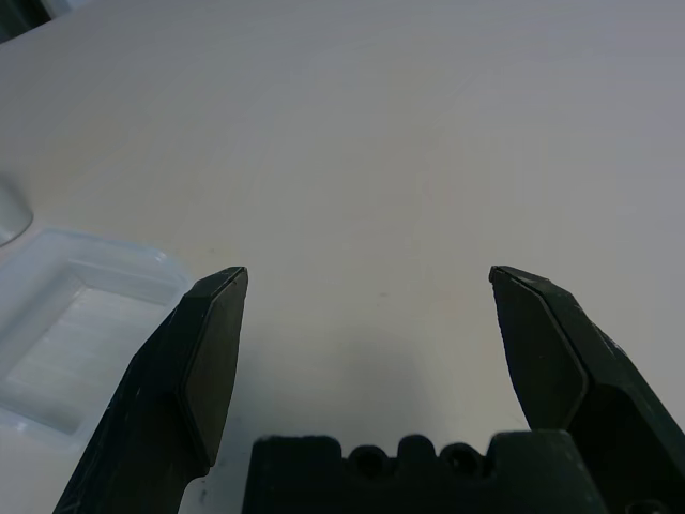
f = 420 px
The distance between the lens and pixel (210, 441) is 89 millimetres.
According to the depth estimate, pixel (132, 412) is 72 millimetres from the camera.
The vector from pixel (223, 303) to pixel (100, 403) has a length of 171 millimetres.
